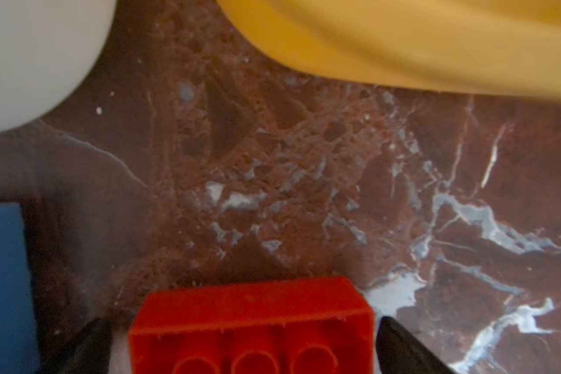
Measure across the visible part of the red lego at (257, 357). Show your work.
Actual size ~ 6.4 cm
Endpoints: (132, 368), (372, 348)
Size in pixels = sqrt((372 - 132)**2 + (368 - 348)**2) = 241 px
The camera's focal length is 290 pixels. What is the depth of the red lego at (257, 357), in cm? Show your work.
Depth = focal length * actual size / size in pixels = 290 * 6.4 / 241 = 7.7 cm
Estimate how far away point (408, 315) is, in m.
0.104
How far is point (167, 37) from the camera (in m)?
0.089
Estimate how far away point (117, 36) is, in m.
0.088
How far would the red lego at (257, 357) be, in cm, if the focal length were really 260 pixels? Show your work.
Depth = focal length * actual size / size in pixels = 260 * 6.4 / 241 = 6.9 cm
